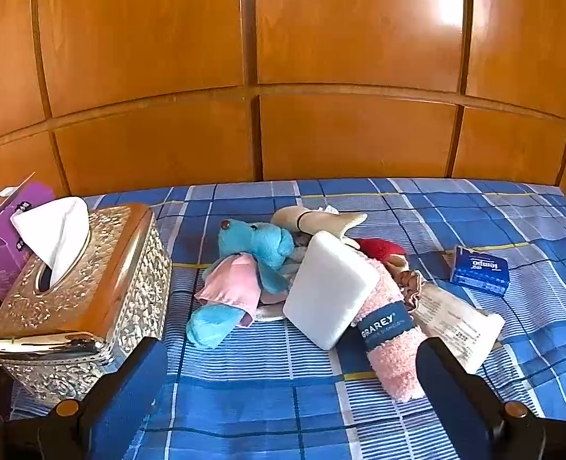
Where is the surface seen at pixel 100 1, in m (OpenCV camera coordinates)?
(-0.299, -0.376, 0.378)

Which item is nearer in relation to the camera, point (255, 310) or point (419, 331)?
point (419, 331)

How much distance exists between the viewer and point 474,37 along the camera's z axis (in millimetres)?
458

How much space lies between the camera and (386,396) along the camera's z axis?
0.759 feet

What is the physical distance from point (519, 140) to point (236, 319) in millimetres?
704

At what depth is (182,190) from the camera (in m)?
0.537

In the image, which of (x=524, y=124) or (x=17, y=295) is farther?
(x=524, y=124)

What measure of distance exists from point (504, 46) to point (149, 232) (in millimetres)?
690

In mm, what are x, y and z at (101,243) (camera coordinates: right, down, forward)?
(-141, 9, 228)

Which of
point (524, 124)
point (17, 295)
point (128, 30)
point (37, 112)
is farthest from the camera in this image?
point (524, 124)

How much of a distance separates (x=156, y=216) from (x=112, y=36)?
0.316 metres

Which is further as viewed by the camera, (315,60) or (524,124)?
(524,124)

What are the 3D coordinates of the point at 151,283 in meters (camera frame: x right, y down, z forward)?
(-0.109, 0.043, 0.254)

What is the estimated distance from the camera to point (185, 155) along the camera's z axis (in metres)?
0.551

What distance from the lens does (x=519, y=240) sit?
41.4 centimetres

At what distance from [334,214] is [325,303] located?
0.118 meters

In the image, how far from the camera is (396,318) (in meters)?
0.242

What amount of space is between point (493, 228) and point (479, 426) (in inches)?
18.78

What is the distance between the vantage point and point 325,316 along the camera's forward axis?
25.9 cm

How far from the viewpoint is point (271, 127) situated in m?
0.543

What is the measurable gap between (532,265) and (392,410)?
31.5cm

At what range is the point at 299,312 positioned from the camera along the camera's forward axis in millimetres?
280

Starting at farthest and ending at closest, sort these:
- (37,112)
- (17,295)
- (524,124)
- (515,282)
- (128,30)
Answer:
(524,124) → (37,112) → (128,30) → (515,282) → (17,295)
